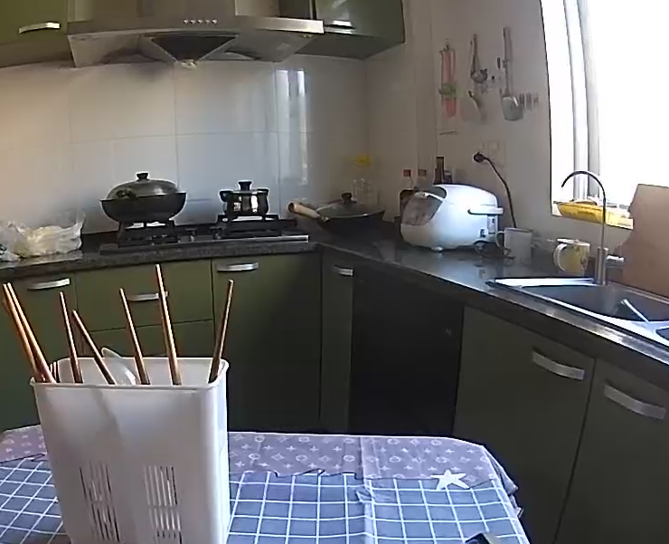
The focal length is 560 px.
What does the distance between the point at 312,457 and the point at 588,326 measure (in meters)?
0.561

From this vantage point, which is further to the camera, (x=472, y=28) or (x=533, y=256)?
(x=472, y=28)

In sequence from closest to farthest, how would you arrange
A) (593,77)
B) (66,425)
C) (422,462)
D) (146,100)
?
(66,425)
(422,462)
(593,77)
(146,100)

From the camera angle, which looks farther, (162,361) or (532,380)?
(532,380)

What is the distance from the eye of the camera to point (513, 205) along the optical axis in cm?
185.7

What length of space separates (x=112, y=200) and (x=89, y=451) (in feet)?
5.641

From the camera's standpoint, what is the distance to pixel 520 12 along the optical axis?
5.564ft

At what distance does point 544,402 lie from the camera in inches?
38.01

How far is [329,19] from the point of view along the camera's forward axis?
2.100 meters

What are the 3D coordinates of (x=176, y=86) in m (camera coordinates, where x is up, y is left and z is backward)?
(0.834, 0.644, -2.288)

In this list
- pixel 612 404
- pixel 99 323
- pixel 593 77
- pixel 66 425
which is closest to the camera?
pixel 66 425

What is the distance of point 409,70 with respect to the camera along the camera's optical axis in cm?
229.9

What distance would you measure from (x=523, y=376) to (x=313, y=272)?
1.113 meters

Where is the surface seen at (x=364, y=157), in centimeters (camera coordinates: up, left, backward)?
(54.8, -15.5, -262.4)

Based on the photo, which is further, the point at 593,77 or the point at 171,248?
the point at 171,248

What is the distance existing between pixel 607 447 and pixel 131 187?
5.672 feet

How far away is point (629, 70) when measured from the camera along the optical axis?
143.8 centimetres

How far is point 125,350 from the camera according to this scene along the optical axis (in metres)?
1.817

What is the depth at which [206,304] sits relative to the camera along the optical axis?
1.906 meters

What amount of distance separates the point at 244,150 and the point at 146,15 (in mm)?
760

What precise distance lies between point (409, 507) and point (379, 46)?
7.287 ft

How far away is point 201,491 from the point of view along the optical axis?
1.221ft

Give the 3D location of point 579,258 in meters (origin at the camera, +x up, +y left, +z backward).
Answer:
(0.065, -0.674, -1.429)
